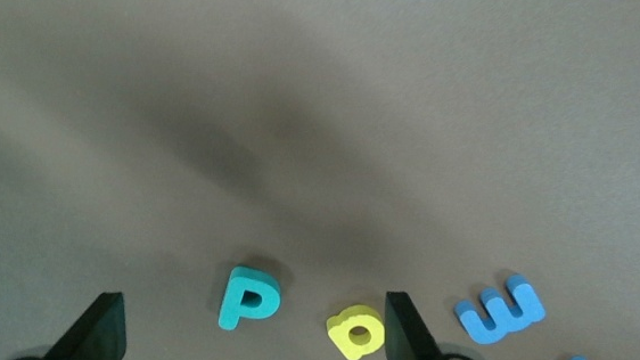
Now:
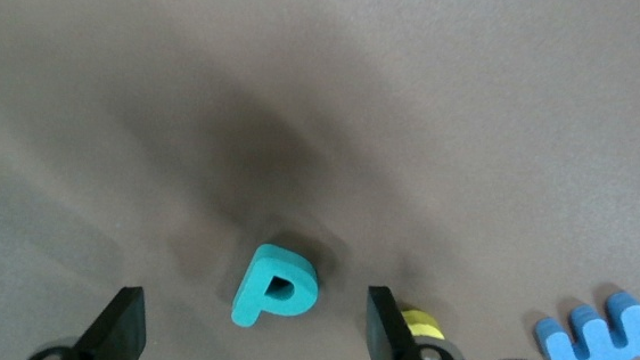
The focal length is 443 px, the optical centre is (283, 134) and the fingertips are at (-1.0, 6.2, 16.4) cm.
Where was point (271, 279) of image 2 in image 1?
[243, 293]
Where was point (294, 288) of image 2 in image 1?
[262, 298]
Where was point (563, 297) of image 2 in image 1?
[473, 283]
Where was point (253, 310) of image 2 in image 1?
[234, 316]
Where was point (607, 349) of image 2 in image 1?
[508, 319]
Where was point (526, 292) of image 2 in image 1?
[447, 282]
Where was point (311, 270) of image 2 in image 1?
[274, 283]
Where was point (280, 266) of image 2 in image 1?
[250, 282]
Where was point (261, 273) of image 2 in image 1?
[236, 289]
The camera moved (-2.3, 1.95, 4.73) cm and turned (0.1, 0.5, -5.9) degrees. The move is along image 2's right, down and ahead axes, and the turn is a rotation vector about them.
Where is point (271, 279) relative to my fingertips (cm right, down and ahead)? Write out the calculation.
Same point in image 1: (243, 293)
Lens distortion: small
With the camera's turn undone = (243, 293) rotated by (-0.1, -0.5, 5.9) degrees = (223, 289)
Parallax in x = 223 - 271 = -48 px
Pixels from centre = 223 - 283 = -60 px
Depth = (focal length × move right - pixels from centre × move ahead) / parallax = (443 × (-2.3) - (-60) × 4.73) / (-48) = (-1018.9 - (-283.8)) / (-48) = -735.1 / (-48) = 15.3 cm
Right of the camera = (x - centre x) × depth / focal length = (271 - 283) × 15.3 / 443 = -0.4 cm
Down from the camera = (y - centre y) × depth / focal length = (279 - 134) × 15.3 / 443 = 5.0 cm
Offset = (right, down, depth) - fingertips = (-0.4, 5.0, 15.3) - (-1.0, 6.2, 16.4) = (0.6, -1.2, -1.1) cm
Between the fingers? maybe
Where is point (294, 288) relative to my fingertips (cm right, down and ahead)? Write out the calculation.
Same point in image 1: (262, 298)
Lens distortion: small
With the camera's turn undone = (262, 298) rotated by (-0.1, -0.5, 5.9) degrees = (241, 296)
Parallax in x = 241 - 294 = -53 px
Pixels from centre = 241 - 283 = -42 px
Depth = (focal length × move right - pixels from centre × move ahead) / parallax = (443 × (-2.3) - (-42) × 4.73) / (-53) = (-1018.9 - (-198.66)) / (-53) = -820.24 / (-53) = 15.5 cm
Right of the camera = (x - centre x) × depth / focal length = (294 - 283) × 15.5 / 443 = 0.4 cm
Down from the camera = (y - centre y) × depth / focal length = (288 - 134) × 15.5 / 443 = 5.4 cm
Offset = (right, down, depth) - fingertips = (0.4, 5.4, 15.5) - (-1.0, 6.2, 16.4) = (1.4, -0.8, -0.9) cm
Between the fingers? yes
